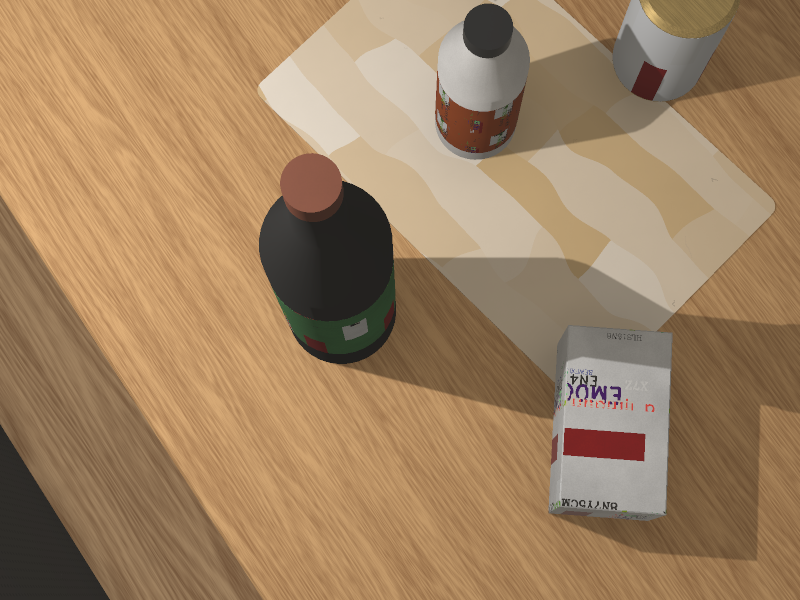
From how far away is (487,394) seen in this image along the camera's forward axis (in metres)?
0.935

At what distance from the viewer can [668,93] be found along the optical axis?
0.959 m

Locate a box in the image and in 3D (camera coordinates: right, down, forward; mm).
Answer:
(611,423), at (134, 78, 860)

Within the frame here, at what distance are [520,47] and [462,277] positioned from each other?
178mm

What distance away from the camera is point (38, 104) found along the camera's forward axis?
983mm

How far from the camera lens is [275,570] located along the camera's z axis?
0.911m

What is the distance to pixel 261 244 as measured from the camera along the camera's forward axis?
762 millimetres

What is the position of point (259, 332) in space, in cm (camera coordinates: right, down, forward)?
(-9.8, 2.3, 94.6)

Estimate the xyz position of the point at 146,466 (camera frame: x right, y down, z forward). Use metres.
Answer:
(-0.339, 0.223, 1.810)

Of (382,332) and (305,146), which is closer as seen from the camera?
(382,332)

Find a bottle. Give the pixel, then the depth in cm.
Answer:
(480,83), 84.5 cm

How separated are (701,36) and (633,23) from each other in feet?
0.175

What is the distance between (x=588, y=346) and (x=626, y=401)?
0.043 meters

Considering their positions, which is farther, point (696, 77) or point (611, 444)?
point (696, 77)

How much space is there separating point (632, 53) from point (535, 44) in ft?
0.292

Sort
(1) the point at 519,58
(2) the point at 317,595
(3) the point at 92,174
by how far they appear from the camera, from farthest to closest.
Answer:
(3) the point at 92,174
(2) the point at 317,595
(1) the point at 519,58

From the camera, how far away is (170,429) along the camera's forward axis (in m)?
0.932

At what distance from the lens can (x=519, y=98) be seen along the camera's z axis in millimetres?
887

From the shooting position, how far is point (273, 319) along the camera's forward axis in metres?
0.948
